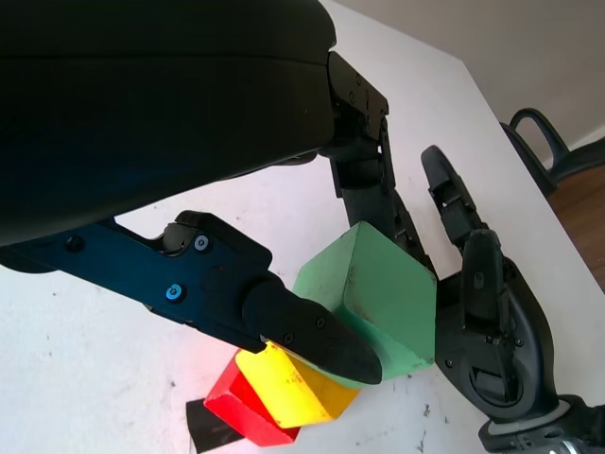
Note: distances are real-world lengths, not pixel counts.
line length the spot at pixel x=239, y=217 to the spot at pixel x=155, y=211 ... 6.4 cm
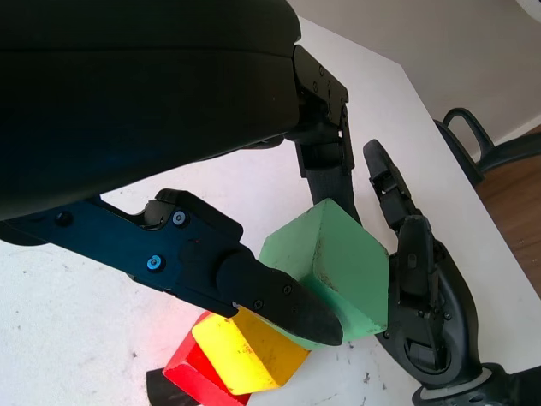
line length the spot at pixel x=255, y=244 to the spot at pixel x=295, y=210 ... 7.1 cm
